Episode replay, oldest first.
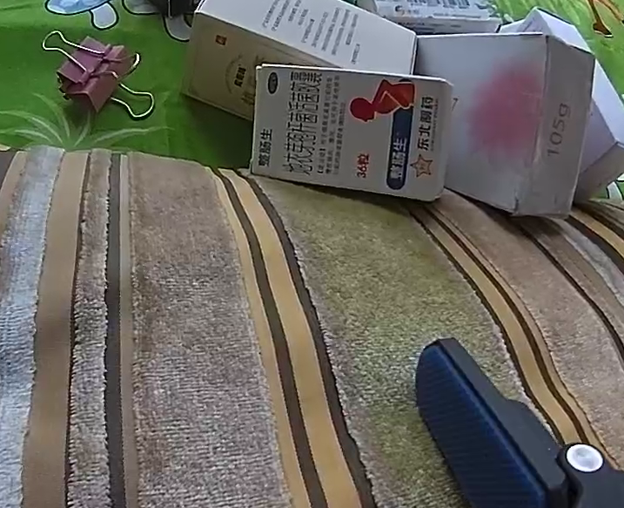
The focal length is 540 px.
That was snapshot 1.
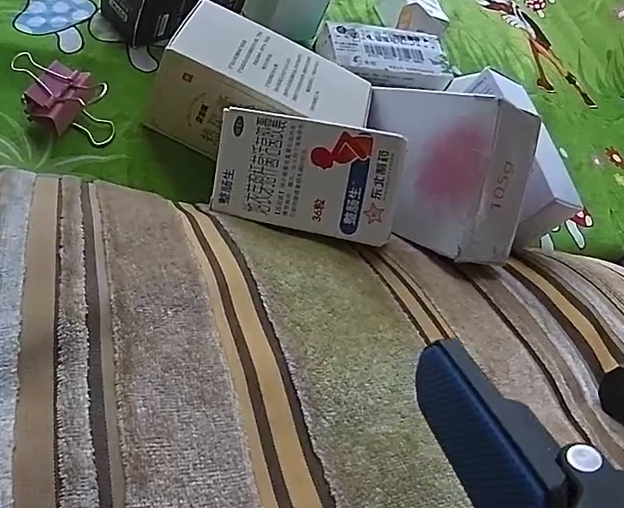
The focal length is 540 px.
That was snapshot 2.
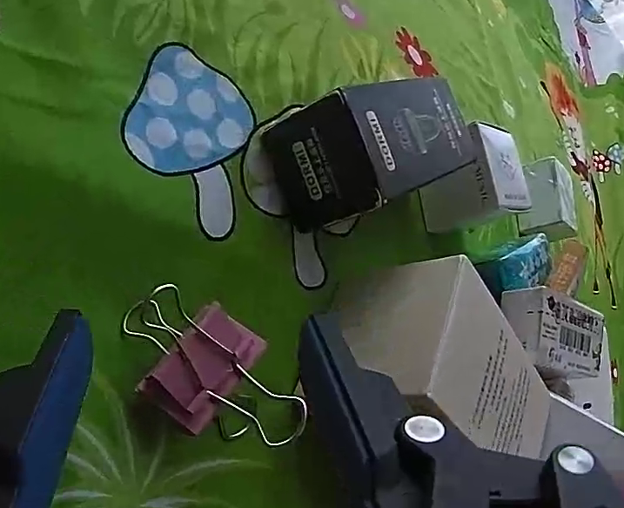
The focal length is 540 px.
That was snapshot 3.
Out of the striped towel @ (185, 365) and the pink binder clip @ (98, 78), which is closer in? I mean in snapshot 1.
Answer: striped towel
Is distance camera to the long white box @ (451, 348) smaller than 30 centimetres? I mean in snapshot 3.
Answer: Yes
